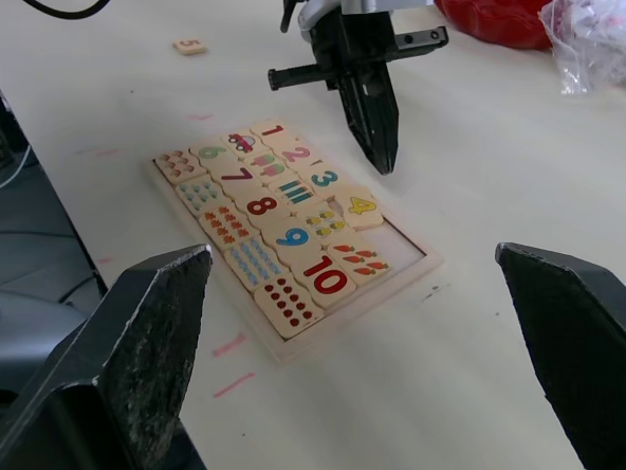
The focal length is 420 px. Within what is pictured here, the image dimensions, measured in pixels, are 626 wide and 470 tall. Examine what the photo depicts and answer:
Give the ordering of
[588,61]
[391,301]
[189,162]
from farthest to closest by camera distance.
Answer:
1. [588,61]
2. [189,162]
3. [391,301]

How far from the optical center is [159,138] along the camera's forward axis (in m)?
0.350

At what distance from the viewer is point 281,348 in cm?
22.5

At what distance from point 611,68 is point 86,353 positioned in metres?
0.565

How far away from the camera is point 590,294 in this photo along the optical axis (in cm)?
6.8

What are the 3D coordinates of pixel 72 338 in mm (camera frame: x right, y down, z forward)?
(-36, 16, 63)

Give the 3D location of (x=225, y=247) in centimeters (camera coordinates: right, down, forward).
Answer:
(-5.6, 0.8, 26.9)

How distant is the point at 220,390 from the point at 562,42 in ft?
1.698

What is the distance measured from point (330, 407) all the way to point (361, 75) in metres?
0.210

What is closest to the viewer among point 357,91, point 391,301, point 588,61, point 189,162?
point 391,301

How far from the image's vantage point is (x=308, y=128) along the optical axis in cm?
37.2

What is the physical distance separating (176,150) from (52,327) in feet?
0.768

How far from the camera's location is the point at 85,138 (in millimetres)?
345

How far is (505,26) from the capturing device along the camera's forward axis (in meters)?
0.508

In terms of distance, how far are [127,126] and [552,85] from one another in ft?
1.464

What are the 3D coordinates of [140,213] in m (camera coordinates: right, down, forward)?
(-0.120, -0.015, 0.290)

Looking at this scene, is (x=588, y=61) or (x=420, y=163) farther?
(x=588, y=61)

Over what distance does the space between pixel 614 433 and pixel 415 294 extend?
19.1 cm

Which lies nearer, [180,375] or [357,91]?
[180,375]

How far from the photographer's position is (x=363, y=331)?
0.235 meters

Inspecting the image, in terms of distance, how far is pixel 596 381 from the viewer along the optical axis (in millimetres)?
67

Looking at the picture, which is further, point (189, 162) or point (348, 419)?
point (189, 162)

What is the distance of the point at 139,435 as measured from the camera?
0.065m
